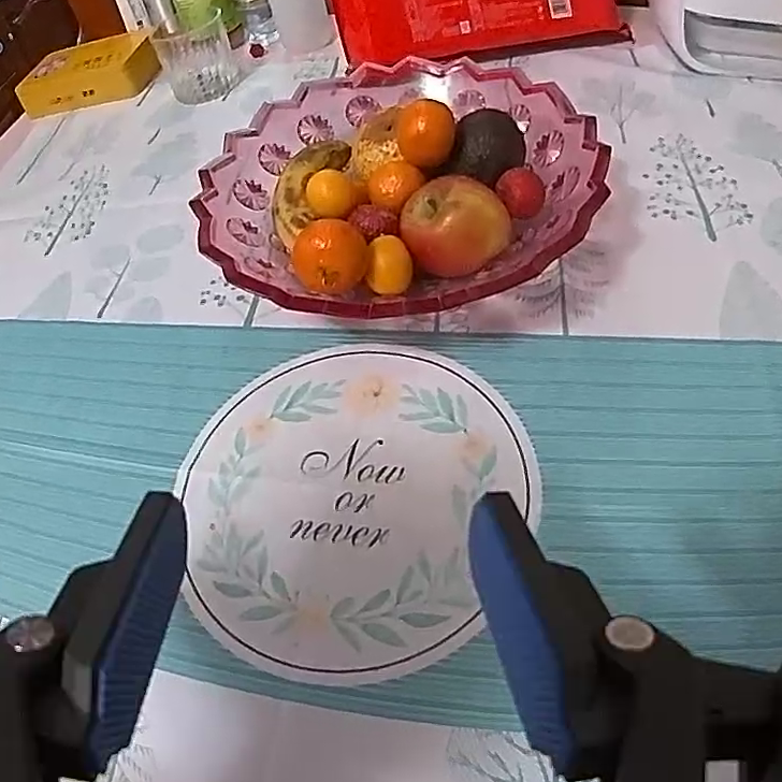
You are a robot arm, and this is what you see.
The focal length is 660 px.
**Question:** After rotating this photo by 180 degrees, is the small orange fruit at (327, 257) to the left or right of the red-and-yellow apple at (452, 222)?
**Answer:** right

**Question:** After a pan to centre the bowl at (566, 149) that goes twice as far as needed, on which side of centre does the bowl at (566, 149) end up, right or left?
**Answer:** left

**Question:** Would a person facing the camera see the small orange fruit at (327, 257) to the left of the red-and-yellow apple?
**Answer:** no

